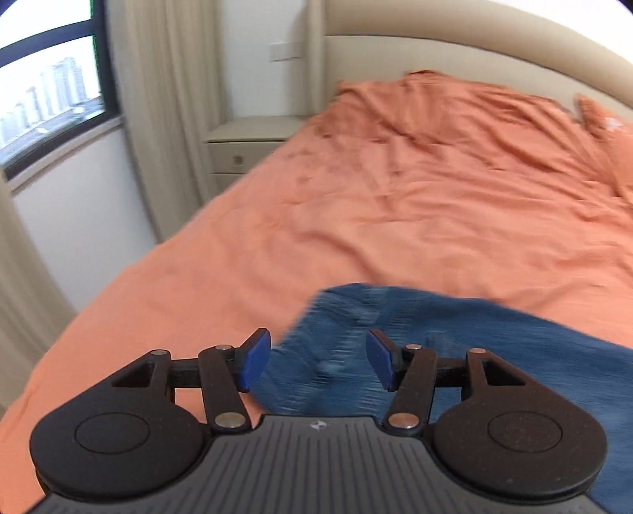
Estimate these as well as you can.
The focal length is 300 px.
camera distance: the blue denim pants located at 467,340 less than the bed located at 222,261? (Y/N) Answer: Y
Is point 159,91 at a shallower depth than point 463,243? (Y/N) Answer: N
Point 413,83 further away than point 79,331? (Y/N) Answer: Y
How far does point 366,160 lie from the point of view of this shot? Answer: 63.2 cm
